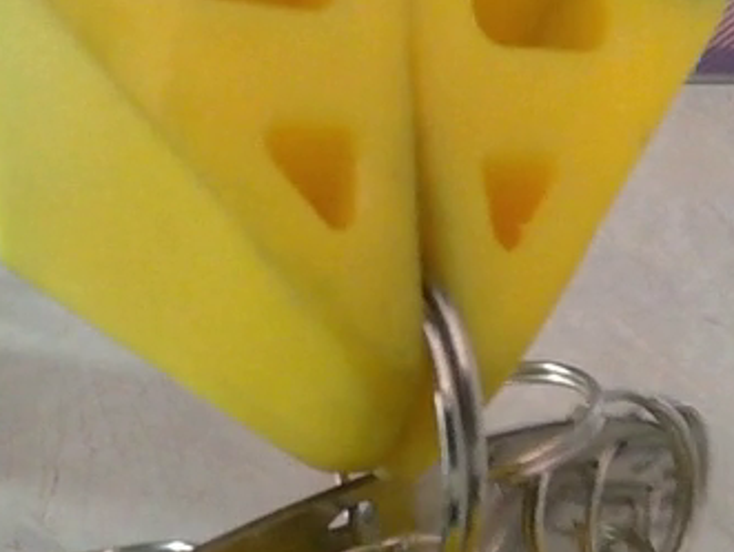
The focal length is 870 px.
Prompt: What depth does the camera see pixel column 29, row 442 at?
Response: about 35.6 centimeters

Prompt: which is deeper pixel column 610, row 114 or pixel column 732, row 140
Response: pixel column 732, row 140

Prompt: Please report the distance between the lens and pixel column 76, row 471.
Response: about 34.8 centimeters

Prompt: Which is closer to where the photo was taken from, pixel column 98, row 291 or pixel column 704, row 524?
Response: pixel column 98, row 291

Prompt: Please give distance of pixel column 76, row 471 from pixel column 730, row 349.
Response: about 32.5 centimeters

